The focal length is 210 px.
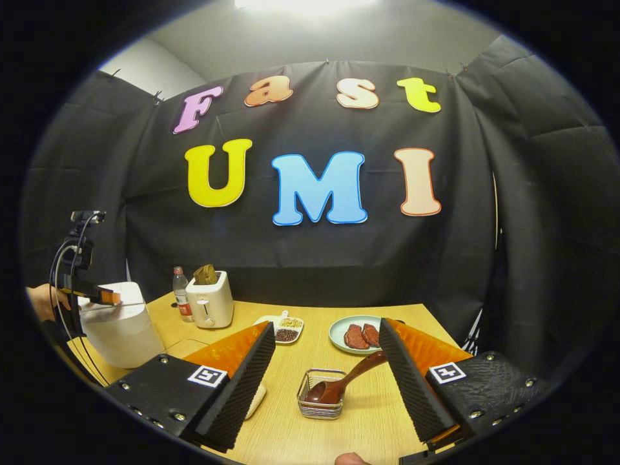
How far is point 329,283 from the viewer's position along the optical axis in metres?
0.738

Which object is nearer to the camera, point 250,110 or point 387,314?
point 387,314

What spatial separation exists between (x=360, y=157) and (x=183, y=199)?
0.779m

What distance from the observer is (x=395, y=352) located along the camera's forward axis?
97mm

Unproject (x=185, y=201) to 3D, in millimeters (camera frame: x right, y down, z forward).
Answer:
(-564, -158, 814)

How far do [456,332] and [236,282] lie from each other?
0.994 meters

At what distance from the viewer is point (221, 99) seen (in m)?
0.790

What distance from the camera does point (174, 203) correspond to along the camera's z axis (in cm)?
82.0

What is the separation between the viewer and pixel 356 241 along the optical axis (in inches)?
28.43

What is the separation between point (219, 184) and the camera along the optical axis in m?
0.794

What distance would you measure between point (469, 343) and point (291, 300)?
87.0 centimetres

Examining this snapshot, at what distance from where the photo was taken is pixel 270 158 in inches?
29.96

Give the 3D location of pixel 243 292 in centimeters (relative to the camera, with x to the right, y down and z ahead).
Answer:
(-27.6, 27.4, 79.0)

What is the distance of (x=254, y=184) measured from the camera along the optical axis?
0.772 meters

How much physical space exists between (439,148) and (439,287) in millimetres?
642

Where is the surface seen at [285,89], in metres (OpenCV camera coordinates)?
(-0.128, -0.757, 0.752)

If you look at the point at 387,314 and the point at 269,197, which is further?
the point at 269,197

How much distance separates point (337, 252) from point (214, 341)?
1.759 ft

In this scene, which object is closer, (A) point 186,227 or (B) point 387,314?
(B) point 387,314

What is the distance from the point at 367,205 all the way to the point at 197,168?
0.747 m

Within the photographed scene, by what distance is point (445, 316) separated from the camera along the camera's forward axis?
66.6 centimetres
